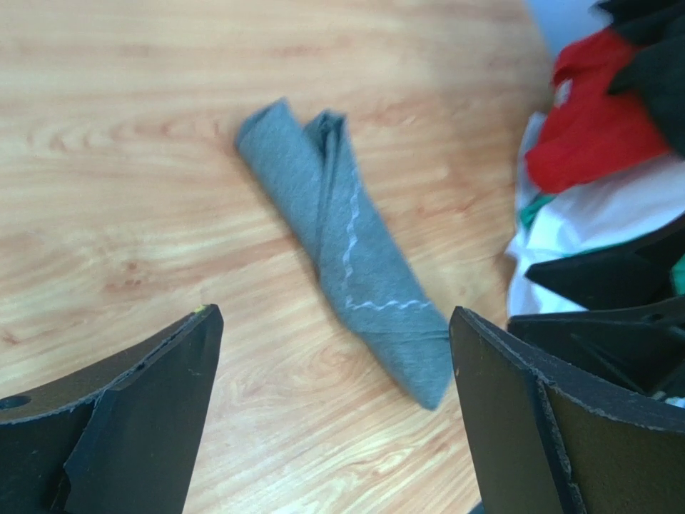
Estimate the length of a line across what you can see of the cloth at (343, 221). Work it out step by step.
True span ≈ 25.6 cm
Edges: (273, 103), (445, 391)
Span in the image = √((445 − 273)² + (391 − 103)²) = 335 px
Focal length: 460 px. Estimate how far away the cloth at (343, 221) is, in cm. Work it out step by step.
Distance = focal length × true span / span in the image = 460 × 25.6 / 335 = 35.2 cm
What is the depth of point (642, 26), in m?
0.442
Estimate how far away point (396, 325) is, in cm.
35.6
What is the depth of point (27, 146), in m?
0.293
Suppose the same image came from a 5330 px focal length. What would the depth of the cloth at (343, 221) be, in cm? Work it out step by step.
Distance = focal length × true span / span in the image = 5330 × 25.6 / 335 = 407.3 cm
